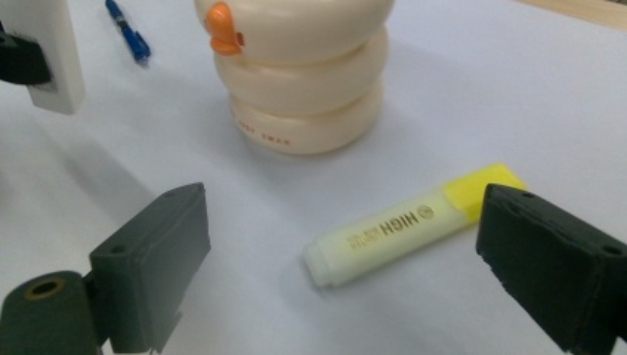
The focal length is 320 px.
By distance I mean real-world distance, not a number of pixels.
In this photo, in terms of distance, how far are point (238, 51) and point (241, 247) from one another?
0.098 m

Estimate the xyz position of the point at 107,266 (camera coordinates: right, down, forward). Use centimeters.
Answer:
(-3.9, 1.7, 6.0)

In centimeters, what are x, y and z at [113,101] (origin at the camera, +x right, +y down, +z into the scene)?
(-15.9, -6.0, 25.4)

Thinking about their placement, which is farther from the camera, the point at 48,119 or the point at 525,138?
the point at 48,119

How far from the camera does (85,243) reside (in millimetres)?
178

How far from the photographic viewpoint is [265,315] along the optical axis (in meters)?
0.149

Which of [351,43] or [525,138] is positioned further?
[525,138]

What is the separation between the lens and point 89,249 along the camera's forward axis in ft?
0.576

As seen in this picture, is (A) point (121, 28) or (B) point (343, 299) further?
(A) point (121, 28)

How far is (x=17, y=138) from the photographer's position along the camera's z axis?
0.770ft

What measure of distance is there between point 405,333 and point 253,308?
0.070 metres

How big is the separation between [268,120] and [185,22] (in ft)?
0.704

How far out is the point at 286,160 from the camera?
205 mm

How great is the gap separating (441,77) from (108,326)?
9.89 inches

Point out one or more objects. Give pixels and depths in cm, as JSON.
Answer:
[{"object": "highlighter", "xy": [414, 222], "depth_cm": 15.7}]

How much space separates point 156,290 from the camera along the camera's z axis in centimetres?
6.6

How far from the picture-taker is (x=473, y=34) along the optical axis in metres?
0.276

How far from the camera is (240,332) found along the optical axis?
145 mm
